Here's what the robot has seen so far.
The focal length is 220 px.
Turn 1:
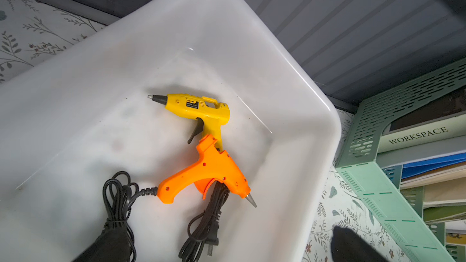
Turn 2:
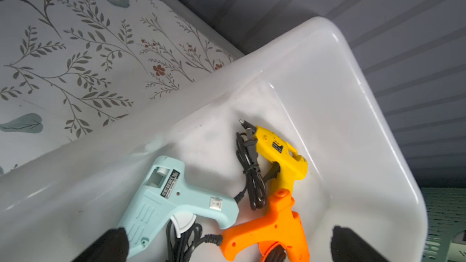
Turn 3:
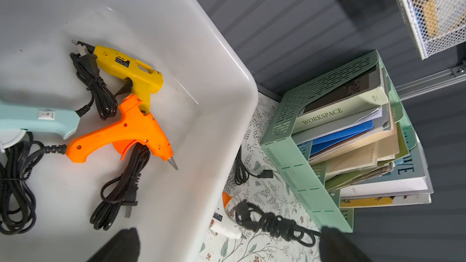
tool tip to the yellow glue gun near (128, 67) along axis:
0.266 m
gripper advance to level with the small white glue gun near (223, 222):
0.200 m
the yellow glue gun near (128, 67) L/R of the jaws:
Left
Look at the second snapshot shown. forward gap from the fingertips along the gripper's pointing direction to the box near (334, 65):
0.220 m
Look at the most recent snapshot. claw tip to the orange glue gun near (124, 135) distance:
0.238 m
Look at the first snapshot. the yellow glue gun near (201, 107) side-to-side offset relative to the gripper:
Left 0.038 m
